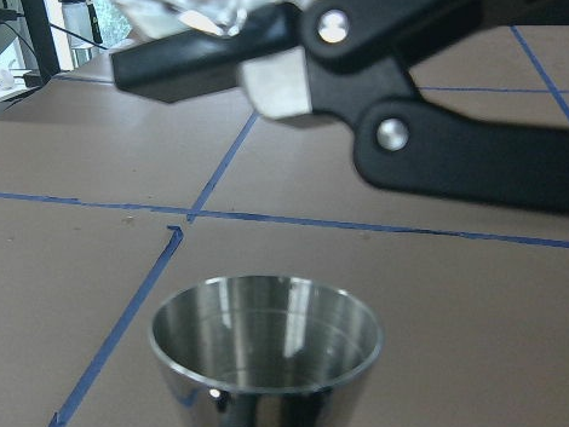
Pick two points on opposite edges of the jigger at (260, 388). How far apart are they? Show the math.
Actual size ≈ 5.6 cm
Endpoints: (168, 388), (361, 388)
Size in pixels = 361 - 168 = 193 px
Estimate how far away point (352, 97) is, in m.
0.101
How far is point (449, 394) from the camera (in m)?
0.348
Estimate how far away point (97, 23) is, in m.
1.236
